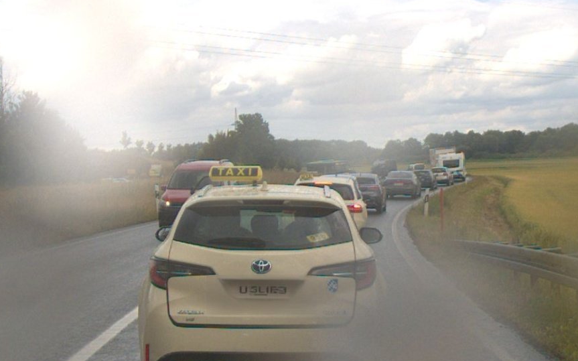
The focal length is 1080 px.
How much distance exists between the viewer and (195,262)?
272 inches

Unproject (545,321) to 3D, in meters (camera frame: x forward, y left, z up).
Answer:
(10.54, -2.51, -1.31)

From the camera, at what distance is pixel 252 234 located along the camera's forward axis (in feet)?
27.8

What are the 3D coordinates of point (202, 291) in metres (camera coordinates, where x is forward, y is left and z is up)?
(6.85, 0.55, -0.67)

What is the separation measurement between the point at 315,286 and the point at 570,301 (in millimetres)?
5297

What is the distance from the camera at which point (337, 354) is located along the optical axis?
677 cm

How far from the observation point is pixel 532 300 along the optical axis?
11858mm

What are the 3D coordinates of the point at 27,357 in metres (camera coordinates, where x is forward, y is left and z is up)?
(9.22, 2.22, -1.43)

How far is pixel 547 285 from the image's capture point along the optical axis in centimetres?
1273

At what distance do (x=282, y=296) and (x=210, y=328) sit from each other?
0.49 m

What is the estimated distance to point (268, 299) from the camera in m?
6.80

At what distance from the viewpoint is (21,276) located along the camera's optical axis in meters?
16.3

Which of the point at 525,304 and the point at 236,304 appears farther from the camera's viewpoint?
the point at 525,304

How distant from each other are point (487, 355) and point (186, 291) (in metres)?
3.61

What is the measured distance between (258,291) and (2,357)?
331cm

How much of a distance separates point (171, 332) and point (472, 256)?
1274 cm

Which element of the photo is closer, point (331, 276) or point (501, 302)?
point (331, 276)

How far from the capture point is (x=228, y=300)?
6.81 metres

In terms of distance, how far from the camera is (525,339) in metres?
10.2

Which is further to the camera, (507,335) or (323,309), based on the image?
(507,335)

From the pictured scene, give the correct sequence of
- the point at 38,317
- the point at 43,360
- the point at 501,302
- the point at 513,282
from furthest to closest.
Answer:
the point at 513,282
the point at 501,302
the point at 38,317
the point at 43,360

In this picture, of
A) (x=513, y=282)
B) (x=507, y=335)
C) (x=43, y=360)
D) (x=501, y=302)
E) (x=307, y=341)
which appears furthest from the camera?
(x=513, y=282)

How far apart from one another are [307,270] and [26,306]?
6743 mm
